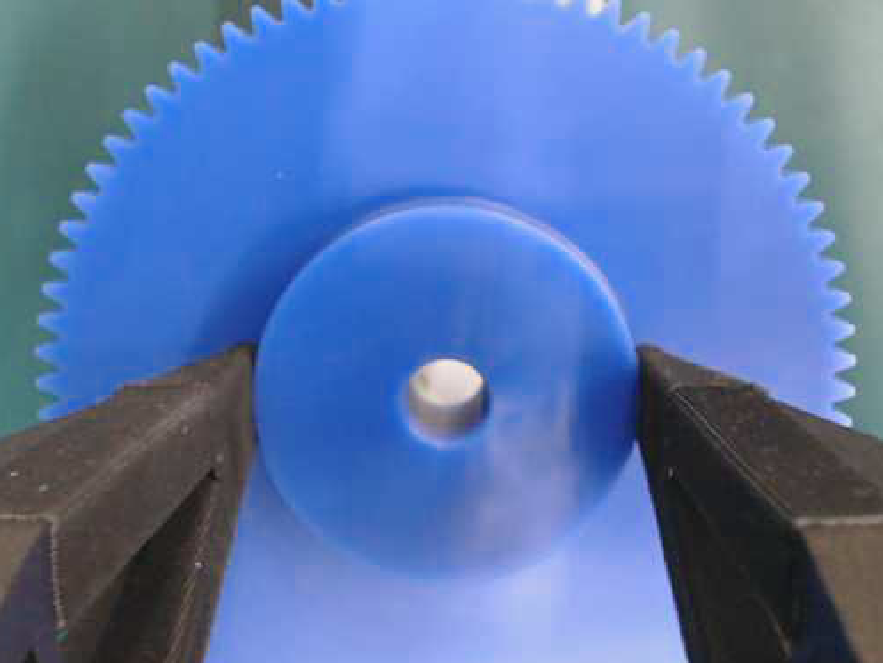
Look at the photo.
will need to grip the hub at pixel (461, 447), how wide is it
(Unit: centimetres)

5.2cm

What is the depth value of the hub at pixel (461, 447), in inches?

6.2in

